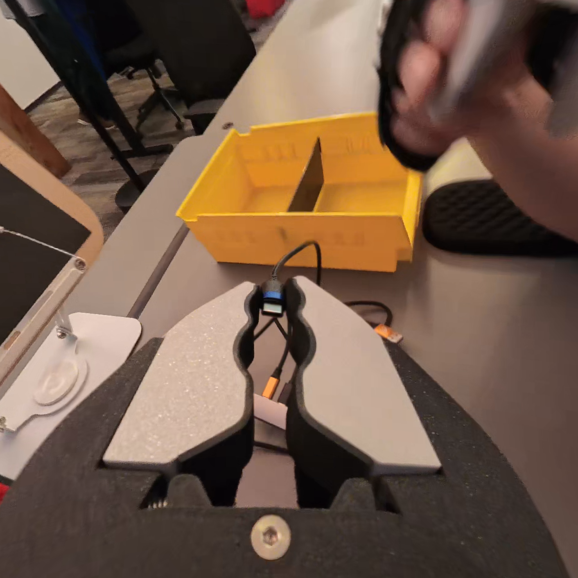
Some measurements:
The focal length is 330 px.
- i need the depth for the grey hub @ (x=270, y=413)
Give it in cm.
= 30.6
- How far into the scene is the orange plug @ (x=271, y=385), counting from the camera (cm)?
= 32.3
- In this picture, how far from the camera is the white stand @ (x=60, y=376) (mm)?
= 420
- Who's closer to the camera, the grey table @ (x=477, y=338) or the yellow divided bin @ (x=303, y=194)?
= grey table
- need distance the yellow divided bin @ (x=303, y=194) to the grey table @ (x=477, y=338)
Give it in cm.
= 28.2
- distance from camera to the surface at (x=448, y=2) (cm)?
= 13.6
